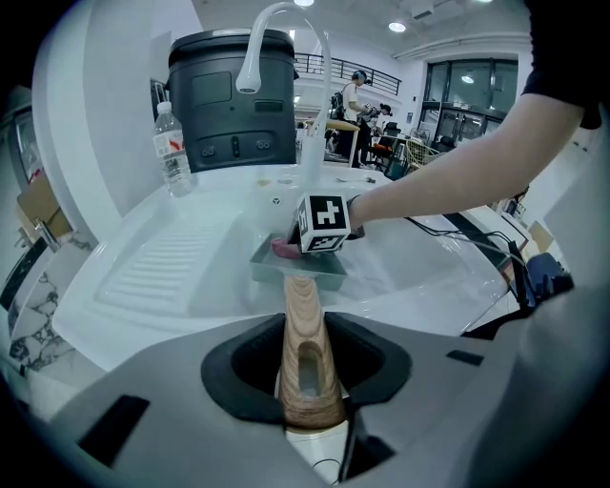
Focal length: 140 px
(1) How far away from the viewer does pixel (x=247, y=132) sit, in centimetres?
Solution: 47.6 centimetres
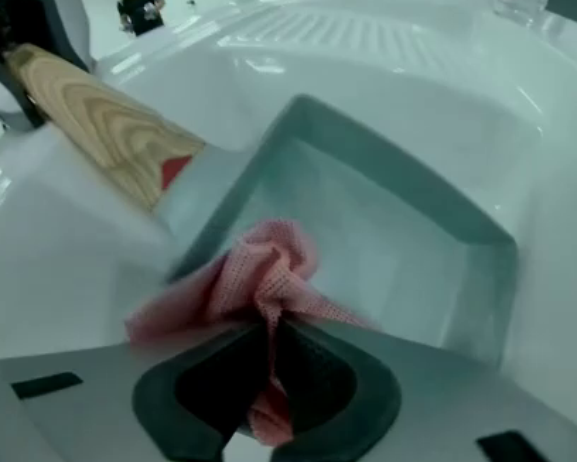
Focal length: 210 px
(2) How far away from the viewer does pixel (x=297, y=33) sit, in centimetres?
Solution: 15.8 centimetres
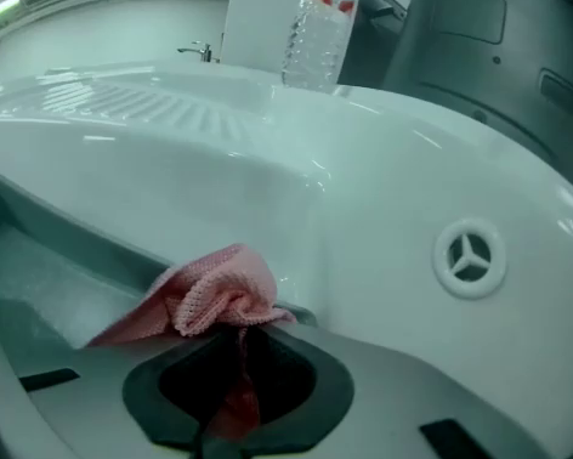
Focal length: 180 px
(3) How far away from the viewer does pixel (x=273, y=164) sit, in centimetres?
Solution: 12.0 centimetres
